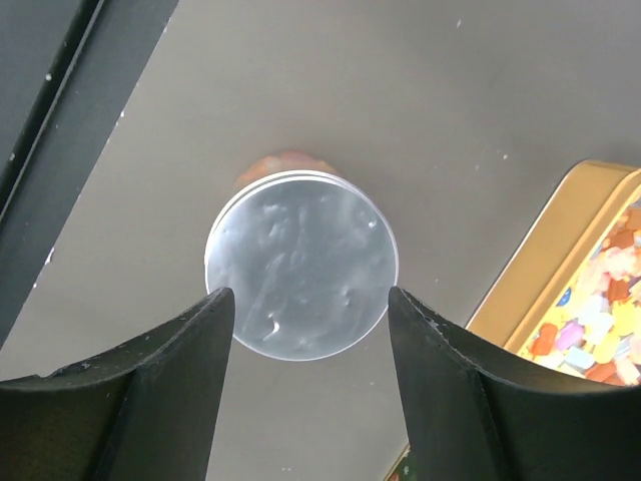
Give the depth of the surface at (108, 38) relative to the camera. Answer in mm. Answer in JSON.
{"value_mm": 223}

Estimate how far from the lens the surface at (1, 234) is. Answer in mm. Answer in JSON.
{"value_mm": 252}

How distant is the surface at (56, 123) from the surface at (466, 120) (mm)? Answer in JSON.
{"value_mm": 258}

